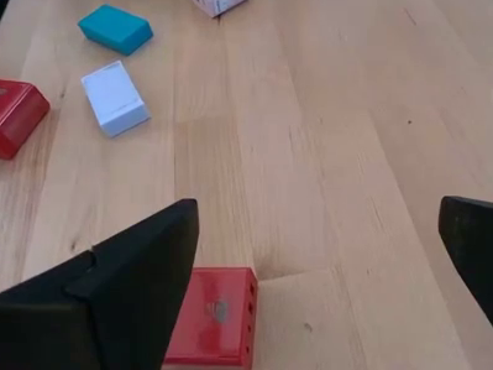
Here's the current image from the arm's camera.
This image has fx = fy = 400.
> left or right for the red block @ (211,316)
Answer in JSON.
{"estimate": "left"}
